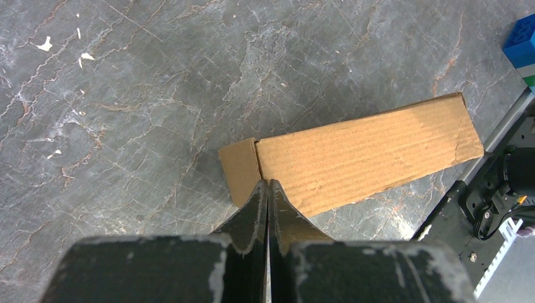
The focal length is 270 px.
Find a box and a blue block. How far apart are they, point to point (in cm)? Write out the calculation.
Box: pixel (335, 162), depth ≈ 16.4 cm
Blue block: pixel (518, 47), depth ≈ 37.1 cm
Gap across the image ≈ 33.6 cm
Depth gap = 37.1 - 16.4 = 20.7 cm
Straight-line distance = sqrt(gap across the image^2 + depth gap^2) = sqrt(33.6^2 + 20.7^2) = 39.5 cm
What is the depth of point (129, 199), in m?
0.207
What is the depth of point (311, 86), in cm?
26.8
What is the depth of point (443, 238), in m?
0.327
